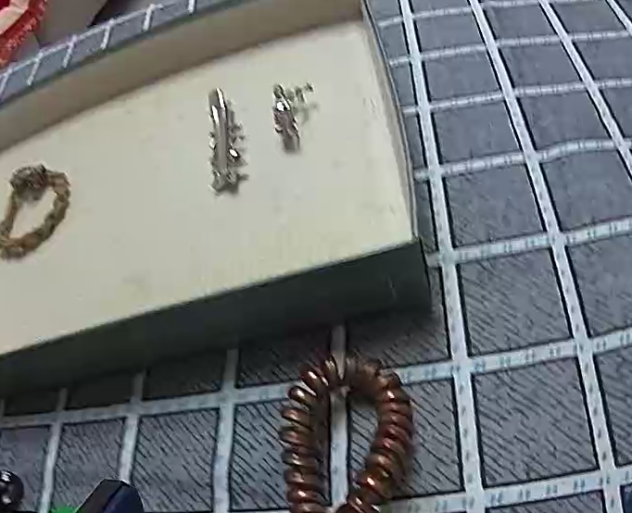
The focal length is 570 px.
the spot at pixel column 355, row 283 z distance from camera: 17.4cm
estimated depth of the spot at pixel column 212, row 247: 23.3cm
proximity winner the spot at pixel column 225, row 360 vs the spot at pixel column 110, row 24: the spot at pixel column 225, row 360
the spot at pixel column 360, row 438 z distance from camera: 16.8cm
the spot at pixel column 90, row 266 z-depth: 25.1cm
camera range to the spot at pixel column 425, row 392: 17.1cm
